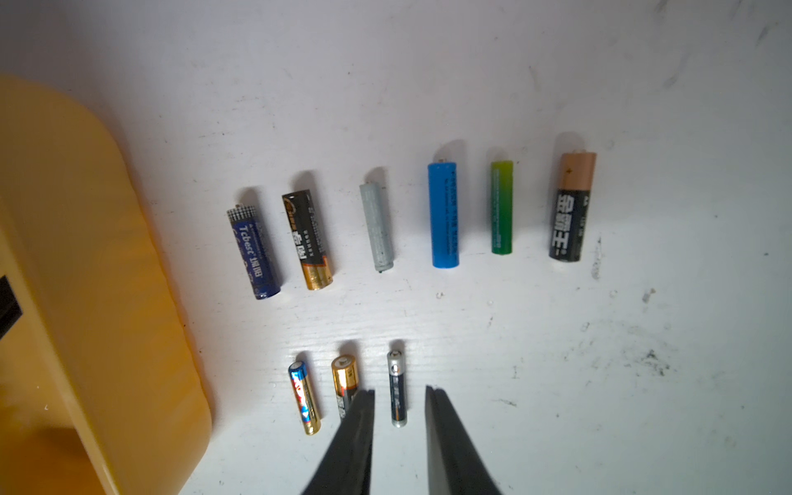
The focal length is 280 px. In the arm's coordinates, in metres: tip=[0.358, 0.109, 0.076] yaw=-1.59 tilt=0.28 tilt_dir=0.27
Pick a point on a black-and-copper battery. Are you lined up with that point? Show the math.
Black-and-copper battery: at (301, 212)
Where the gripper would land: (406, 318)
Gap right in the image ≈ -0.052 m
Gap up in the image ≈ 0.056 m
Image right, in the arm's axes = (cos(yaw), sin(yaw)) = (cos(-1.59), sin(-1.59)) = (-0.019, -1.000)
Image up, in the arm's axes = (-sin(yaw), cos(yaw)) = (1.000, -0.019)
Move = gap right × image right + gap up × image up = -0.052 × (-0.019, -1.000) + 0.056 × (1.000, -0.019) = (0.057, 0.051) m
Goal = tip + move = (0.358, 0.109) + (0.057, 0.051) = (0.415, 0.160) m
Length of the move = √(0.057² + 0.051²) = 0.076 m
Lined up (within 0.02 m)? 0.076 ≥ 0.02, so no
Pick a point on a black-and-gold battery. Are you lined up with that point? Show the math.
Black-and-gold battery: at (345, 366)
Where the gripper would land: (406, 318)
Gap right in the image ≈ -0.034 m
Gap up in the image ≈ -0.025 m
Image right, in the arm's axes = (cos(yaw), sin(yaw)) = (cos(-1.59), sin(-1.59)) = (-0.019, -1.000)
Image up, in the arm's axes = (-sin(yaw), cos(yaw)) = (1.000, -0.019)
Move = gap right × image right + gap up × image up = -0.034 × (-0.019, -1.000) + (-0.025) × (1.000, -0.019) = (-0.024, 0.034) m
Goal = tip + move = (0.358, 0.109) + (-0.024, 0.034) = (0.334, 0.143) m
Length of the move = √((-0.024)² + 0.034²) = 0.042 m
Lined up (within 0.02 m)? 0.042 ≥ 0.02, so no
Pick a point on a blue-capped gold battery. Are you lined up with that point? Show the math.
Blue-capped gold battery: at (298, 372)
Where the gripper would land: (406, 318)
Gap right in the image ≈ -0.062 m
Gap up in the image ≈ -0.031 m
Image right, in the arm's axes = (cos(yaw), sin(yaw)) = (cos(-1.59), sin(-1.59)) = (-0.019, -1.000)
Image up, in the arm's axes = (-sin(yaw), cos(yaw)) = (1.000, -0.019)
Move = gap right × image right + gap up × image up = -0.062 × (-0.019, -1.000) + (-0.031) × (1.000, -0.019) = (-0.030, 0.063) m
Goal = tip + move = (0.358, 0.109) + (-0.030, 0.063) = (0.328, 0.172) m
Length of the move = √((-0.030)² + 0.063²) = 0.070 m
Lined up (within 0.02 m)? 0.070 ≥ 0.02, so no
